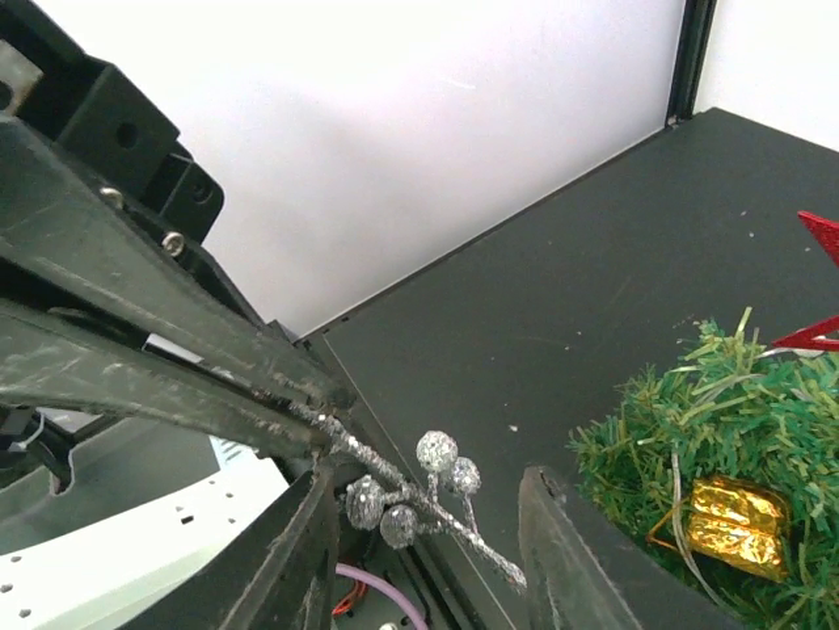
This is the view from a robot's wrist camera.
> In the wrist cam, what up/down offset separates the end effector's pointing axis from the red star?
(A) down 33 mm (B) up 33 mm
(B) up 33 mm
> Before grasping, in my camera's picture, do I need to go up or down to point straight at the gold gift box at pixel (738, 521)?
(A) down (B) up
(A) down
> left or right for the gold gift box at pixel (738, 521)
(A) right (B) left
(A) right
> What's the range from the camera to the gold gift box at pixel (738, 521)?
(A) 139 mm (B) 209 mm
(B) 209 mm
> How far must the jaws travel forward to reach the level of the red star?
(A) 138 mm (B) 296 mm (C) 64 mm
(C) 64 mm
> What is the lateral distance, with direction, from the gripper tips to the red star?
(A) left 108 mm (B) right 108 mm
(B) right 108 mm
